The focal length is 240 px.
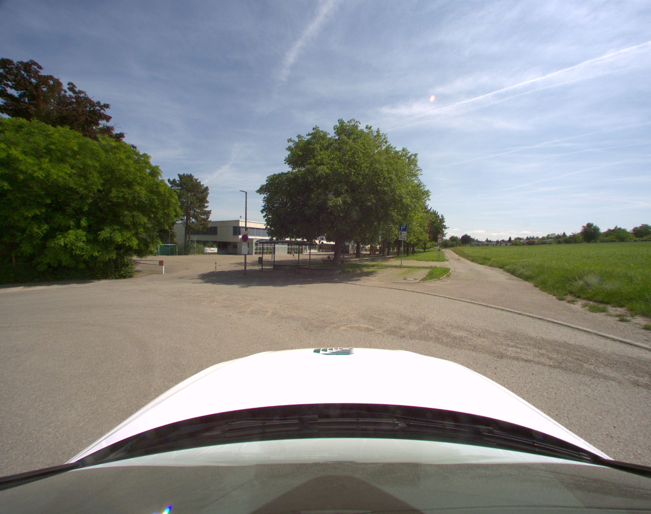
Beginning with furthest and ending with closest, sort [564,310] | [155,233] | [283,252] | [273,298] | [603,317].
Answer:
[283,252], [155,233], [273,298], [564,310], [603,317]

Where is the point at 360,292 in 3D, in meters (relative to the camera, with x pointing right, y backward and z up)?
(1.21, -9.74, -1.47)

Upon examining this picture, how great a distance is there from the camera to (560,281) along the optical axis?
9179 millimetres

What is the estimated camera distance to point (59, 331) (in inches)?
211

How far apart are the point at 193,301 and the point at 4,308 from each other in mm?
6139

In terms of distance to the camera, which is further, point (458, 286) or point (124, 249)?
point (124, 249)

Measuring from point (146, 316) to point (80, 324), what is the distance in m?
1.29

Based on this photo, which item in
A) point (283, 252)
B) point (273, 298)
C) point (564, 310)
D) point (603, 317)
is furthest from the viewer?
point (283, 252)

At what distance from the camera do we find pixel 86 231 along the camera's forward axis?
14.6 m

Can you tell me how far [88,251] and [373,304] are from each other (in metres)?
17.0

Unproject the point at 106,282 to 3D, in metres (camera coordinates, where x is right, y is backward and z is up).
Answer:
(-13.87, -15.12, -1.64)

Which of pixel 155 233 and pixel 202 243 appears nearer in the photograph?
pixel 155 233

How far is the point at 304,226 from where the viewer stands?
15.0m

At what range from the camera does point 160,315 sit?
6.64 m

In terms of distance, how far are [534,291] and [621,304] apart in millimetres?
3141

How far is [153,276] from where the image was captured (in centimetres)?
1719

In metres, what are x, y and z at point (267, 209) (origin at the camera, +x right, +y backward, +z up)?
(-4.79, -18.77, 3.51)

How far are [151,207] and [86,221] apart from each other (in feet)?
11.5

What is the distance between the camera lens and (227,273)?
1905cm

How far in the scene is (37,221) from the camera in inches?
495

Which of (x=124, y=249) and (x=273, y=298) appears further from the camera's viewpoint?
(x=124, y=249)

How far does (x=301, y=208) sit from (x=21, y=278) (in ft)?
55.1

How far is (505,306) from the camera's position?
264 inches
